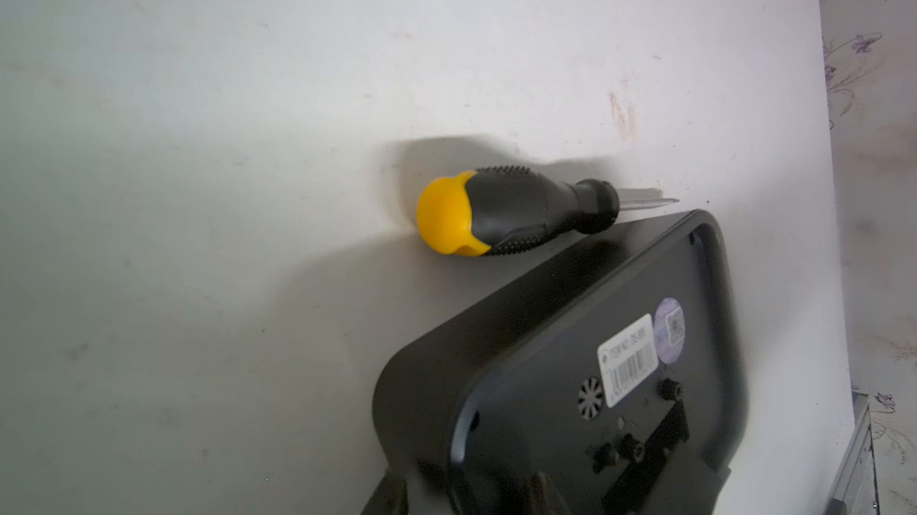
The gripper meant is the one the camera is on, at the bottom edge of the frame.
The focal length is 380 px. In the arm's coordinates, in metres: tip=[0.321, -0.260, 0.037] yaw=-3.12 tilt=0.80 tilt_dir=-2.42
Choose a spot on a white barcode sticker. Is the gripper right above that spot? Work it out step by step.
White barcode sticker: at (626, 357)
Spot straight below the gripper: (467, 491)
Gap right in the picture ≈ 0.062 m
Gap up in the picture ≈ 0.026 m
Picture right, in the arm's axes = (cos(yaw), sin(yaw)) = (cos(-3.12), sin(-3.12)) = (-1.000, -0.022)
Picture up, in the arm's axes = (-sin(yaw), cos(yaw)) = (0.022, -1.000)
Move = gap right × picture right + gap up × picture up = 0.062 × (-1.000, -0.022) + 0.026 × (0.022, -1.000) = (-0.061, -0.027) m
New position = tip + move = (0.321, -0.260) + (-0.061, -0.027) = (0.260, -0.287) m
Length of the move = √((-0.061)² + (-0.027)²) = 0.067 m
Lined up (within 0.02 m)? 0.067 ≥ 0.02, so no
